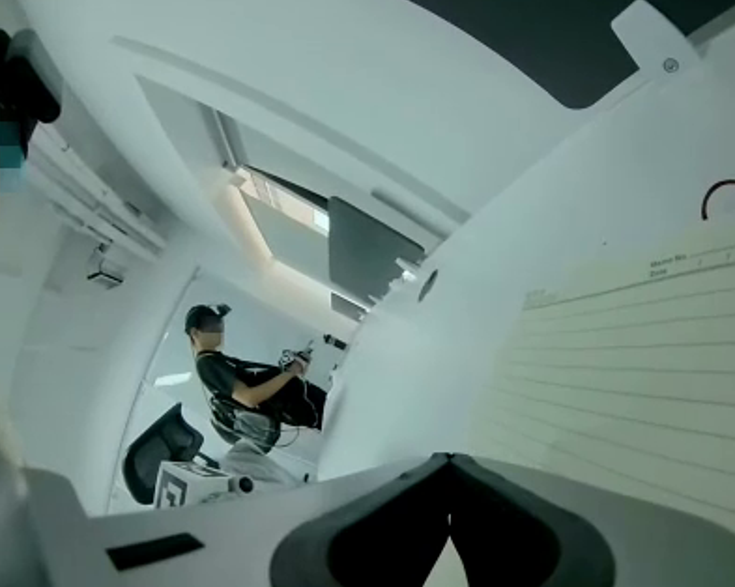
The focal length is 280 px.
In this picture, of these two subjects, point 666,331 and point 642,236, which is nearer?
point 666,331

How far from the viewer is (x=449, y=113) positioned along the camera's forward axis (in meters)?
0.38

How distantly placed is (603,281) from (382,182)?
21.02 inches

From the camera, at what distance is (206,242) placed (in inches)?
107.47

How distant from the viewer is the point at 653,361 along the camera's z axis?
0.222ft

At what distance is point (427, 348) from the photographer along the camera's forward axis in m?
0.34

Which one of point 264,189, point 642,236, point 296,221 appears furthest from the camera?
point 296,221

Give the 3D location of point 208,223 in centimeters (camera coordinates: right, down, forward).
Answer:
(-127.7, -55.4, 223.3)

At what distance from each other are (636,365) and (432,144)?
0.48 m

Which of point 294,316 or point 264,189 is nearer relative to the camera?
point 264,189

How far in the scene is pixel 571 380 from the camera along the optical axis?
0.345 ft

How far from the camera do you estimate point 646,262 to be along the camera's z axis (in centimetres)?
8.8

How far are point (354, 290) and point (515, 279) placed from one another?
1096mm

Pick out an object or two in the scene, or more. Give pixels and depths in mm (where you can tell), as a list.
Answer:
- seated person (251, 382)
- open notebook (670, 361): 61 mm

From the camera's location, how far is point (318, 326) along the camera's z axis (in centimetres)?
275.0

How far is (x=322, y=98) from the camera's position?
0.49 m

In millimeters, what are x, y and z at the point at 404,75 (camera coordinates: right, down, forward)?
(36, -320, 364)

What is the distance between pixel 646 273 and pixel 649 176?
69mm
